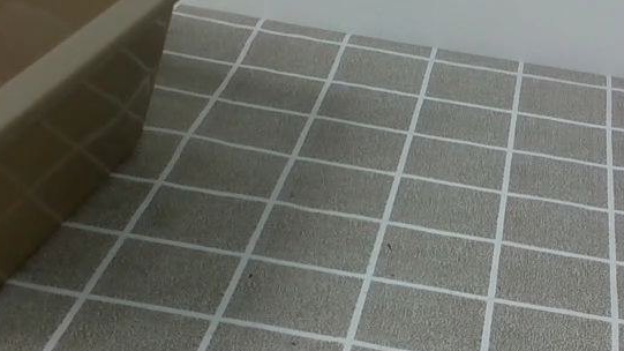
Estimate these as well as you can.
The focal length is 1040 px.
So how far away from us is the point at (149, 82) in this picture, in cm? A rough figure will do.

Approx. 44 centimetres

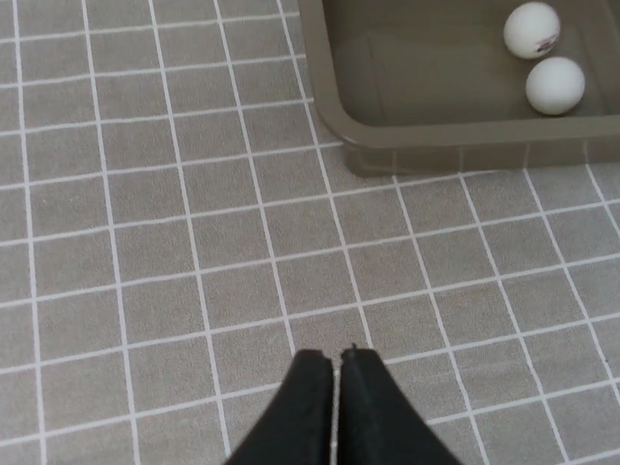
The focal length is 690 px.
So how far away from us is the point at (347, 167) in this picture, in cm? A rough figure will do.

Approx. 47 centimetres

